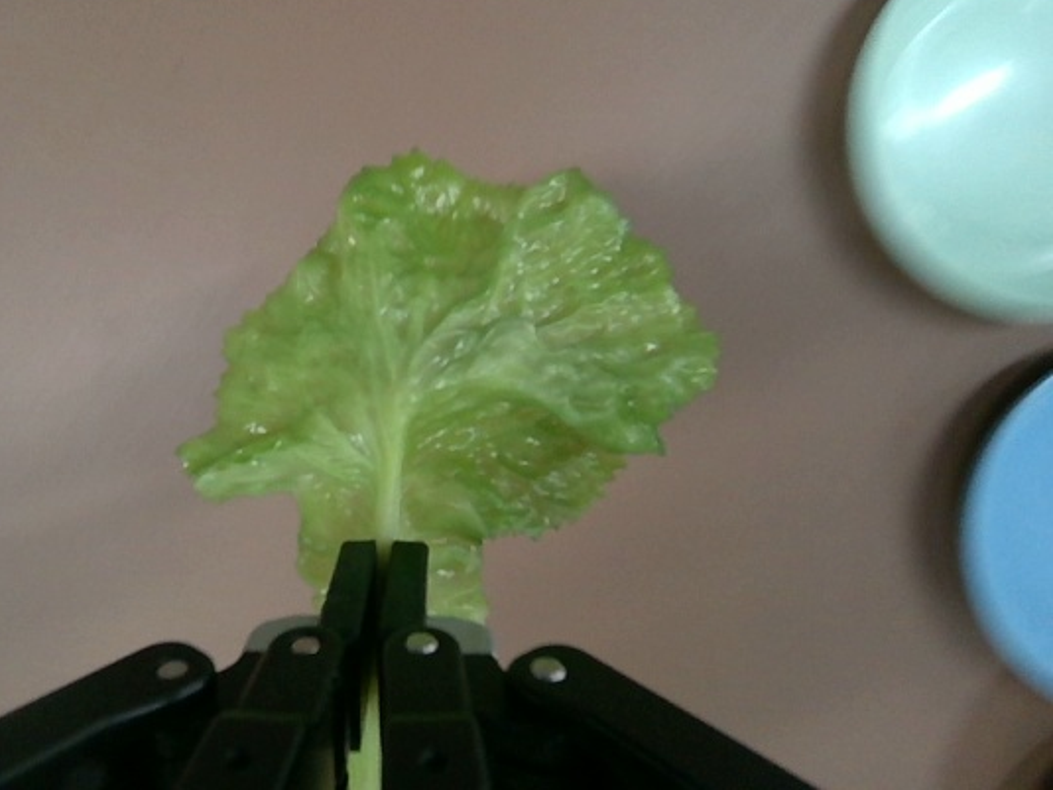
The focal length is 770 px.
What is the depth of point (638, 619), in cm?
40.6
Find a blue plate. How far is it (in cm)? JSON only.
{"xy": [1006, 519], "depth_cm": 39.0}
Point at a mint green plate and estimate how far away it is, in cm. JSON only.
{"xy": [949, 109], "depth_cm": 37.7}
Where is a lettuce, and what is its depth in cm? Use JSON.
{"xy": [459, 365], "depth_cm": 18.1}
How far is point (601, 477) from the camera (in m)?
0.18
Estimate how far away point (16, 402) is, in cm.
39.3
